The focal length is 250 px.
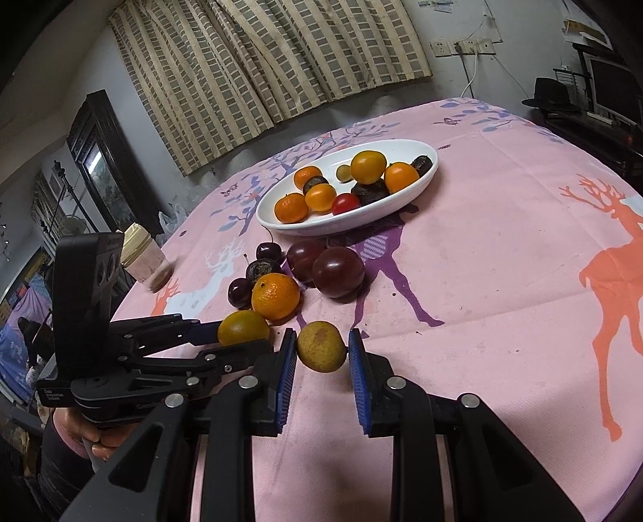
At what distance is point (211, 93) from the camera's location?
3.069 feet

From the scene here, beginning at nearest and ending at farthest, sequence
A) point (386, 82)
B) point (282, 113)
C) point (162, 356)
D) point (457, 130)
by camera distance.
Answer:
point (162, 356), point (457, 130), point (386, 82), point (282, 113)

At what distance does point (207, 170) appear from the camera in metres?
1.29

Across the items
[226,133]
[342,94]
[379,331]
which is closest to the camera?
[379,331]

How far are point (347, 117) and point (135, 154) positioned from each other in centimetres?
145.7

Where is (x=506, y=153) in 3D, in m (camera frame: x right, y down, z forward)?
(0.254, -0.167, 0.243)

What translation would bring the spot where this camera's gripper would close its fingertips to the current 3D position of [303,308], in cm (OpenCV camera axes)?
(-1.8, -0.7, 7.9)

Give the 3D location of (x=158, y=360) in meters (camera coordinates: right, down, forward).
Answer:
(-0.099, 0.053, 0.119)

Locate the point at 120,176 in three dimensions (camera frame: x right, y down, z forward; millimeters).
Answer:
(-1331, -638, 1120)

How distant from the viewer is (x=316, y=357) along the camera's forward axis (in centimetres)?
10.6

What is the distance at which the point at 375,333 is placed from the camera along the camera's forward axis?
0.16 metres

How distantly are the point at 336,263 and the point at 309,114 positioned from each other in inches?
45.41

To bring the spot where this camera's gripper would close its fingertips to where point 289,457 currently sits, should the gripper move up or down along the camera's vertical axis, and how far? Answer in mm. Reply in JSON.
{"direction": "down", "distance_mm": 71}

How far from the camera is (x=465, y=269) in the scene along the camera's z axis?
16.4cm

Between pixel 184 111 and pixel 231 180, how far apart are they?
2.390 feet

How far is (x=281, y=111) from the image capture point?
0.95 metres

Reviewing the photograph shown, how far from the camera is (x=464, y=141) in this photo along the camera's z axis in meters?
0.32

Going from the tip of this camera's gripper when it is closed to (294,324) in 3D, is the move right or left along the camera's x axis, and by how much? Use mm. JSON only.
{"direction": "left", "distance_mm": 25}

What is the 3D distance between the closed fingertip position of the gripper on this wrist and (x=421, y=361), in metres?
0.06

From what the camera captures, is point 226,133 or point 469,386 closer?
point 469,386

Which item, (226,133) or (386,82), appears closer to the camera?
(386,82)

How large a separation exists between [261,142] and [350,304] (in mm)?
1257

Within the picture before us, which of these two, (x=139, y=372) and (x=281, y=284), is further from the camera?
(x=281, y=284)

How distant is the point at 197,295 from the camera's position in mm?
304

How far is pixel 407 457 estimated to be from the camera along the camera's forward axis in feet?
0.15

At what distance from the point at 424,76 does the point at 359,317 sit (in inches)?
42.52

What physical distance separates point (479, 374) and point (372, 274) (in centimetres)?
12.1
